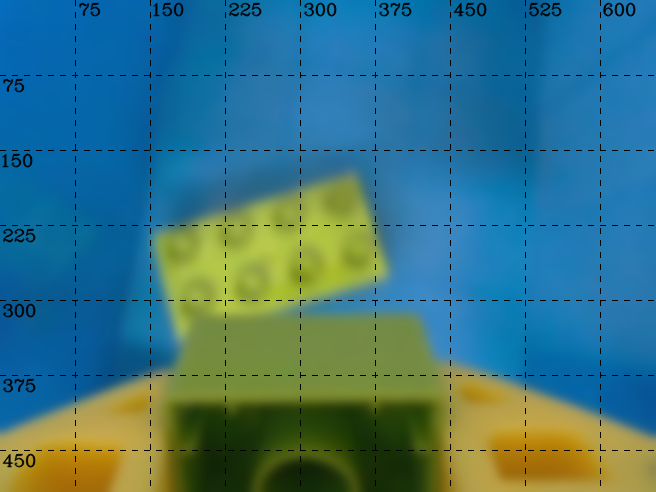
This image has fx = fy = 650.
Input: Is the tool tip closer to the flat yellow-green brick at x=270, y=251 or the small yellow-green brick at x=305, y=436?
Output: The small yellow-green brick
